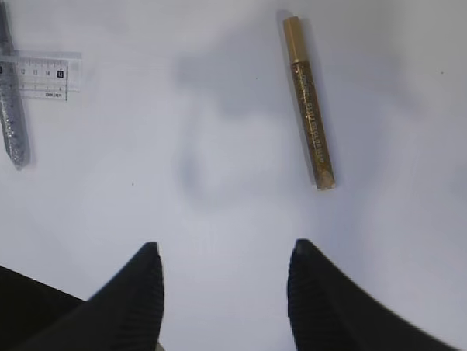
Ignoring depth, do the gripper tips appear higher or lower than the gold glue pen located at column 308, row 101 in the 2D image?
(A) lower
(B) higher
(A) lower
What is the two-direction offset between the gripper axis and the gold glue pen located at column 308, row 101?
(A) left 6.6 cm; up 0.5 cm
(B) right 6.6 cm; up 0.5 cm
(B) right 6.6 cm; up 0.5 cm
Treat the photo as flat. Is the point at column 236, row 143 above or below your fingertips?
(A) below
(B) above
(B) above
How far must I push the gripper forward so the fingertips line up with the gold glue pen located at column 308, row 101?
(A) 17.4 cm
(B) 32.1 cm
(A) 17.4 cm
